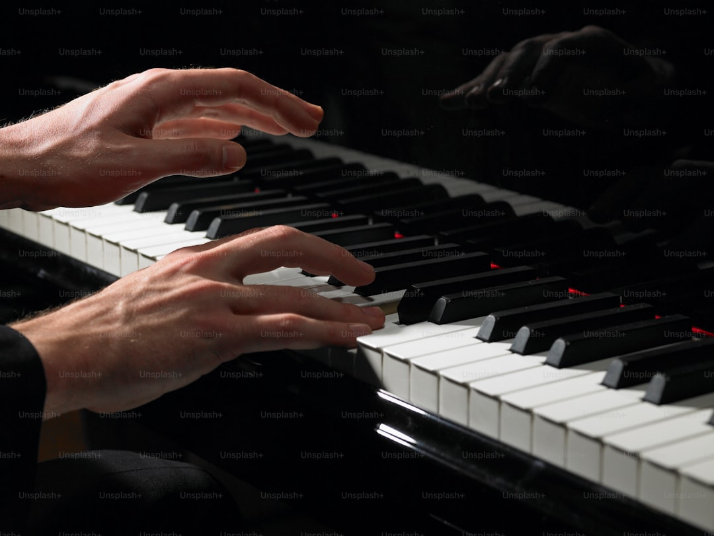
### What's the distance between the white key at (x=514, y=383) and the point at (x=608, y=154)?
That's roughly 8.0 in.

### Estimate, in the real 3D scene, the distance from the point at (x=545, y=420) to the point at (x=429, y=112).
roughly 13.6 in

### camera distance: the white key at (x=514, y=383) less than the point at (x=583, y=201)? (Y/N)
Y

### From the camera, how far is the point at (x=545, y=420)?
Roughly 26.2 in from the viewpoint.

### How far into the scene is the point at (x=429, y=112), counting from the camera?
Somewhere near 37.7 in.

